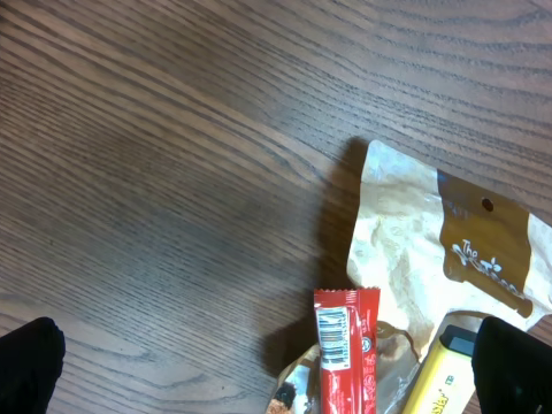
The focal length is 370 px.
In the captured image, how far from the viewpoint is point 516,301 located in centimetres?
20.1

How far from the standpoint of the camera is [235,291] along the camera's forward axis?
232 millimetres

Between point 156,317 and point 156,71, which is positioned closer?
point 156,71

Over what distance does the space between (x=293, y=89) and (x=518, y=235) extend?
151mm

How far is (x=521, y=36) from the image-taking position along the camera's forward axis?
21.2cm

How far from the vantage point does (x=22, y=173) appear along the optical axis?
0.677 feet

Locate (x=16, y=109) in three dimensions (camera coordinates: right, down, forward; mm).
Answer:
(-143, -54, 199)

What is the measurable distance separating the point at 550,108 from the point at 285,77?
0.156 m

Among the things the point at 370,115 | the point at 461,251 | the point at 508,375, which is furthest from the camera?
the point at 370,115

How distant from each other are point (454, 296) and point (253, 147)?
0.437 ft

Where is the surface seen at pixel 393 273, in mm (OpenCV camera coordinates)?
(60, 34, 193)

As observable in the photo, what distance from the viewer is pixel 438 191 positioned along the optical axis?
7.63 inches

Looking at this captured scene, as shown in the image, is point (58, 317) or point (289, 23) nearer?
point (289, 23)

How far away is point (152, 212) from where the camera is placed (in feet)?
0.712

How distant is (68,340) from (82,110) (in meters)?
0.144

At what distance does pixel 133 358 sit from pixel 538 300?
242mm

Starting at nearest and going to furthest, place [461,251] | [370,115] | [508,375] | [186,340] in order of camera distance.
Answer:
[508,375] → [461,251] → [370,115] → [186,340]

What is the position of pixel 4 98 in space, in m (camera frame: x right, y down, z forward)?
(-0.149, -0.060, 0.197)

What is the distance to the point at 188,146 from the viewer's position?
8.28 inches

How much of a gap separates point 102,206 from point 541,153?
0.859 feet

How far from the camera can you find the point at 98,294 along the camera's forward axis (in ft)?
0.742

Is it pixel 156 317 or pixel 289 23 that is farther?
pixel 156 317

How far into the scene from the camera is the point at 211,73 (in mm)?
203
